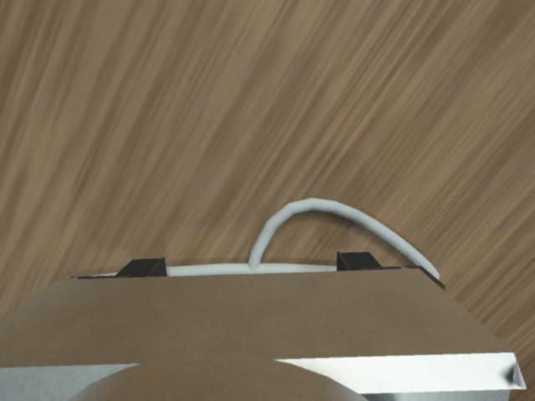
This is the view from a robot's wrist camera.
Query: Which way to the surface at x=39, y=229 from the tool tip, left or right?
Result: Left
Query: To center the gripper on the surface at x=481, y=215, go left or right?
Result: Right
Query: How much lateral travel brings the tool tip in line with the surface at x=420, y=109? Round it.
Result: 8 centimeters right
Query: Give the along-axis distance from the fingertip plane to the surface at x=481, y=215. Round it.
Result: Approximately 2 centimeters
